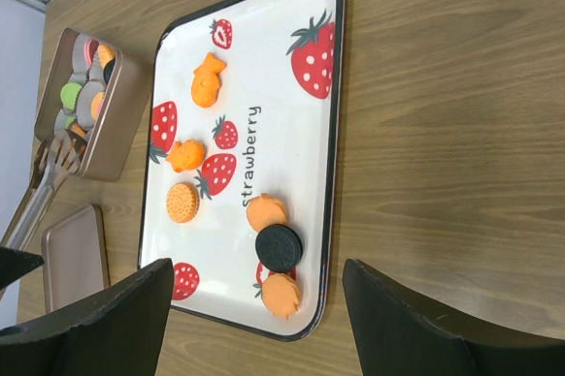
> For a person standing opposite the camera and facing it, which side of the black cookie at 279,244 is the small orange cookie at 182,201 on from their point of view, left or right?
right
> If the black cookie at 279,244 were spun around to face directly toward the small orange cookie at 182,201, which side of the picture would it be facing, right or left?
left
